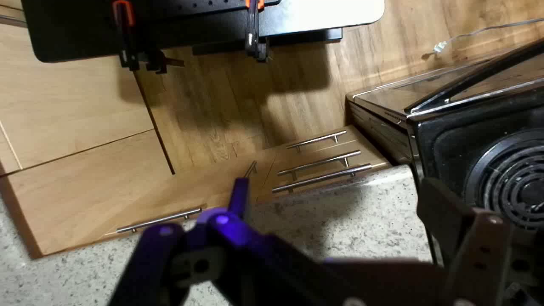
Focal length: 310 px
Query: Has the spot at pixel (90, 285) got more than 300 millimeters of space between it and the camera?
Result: Yep
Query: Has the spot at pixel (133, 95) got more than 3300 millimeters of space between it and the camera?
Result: Nope
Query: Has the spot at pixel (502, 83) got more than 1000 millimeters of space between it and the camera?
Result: Nope
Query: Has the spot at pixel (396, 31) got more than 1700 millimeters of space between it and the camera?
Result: Nope
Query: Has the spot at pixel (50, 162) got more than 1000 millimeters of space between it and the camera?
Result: Nope
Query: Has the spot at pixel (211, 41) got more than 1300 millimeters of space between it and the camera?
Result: Nope
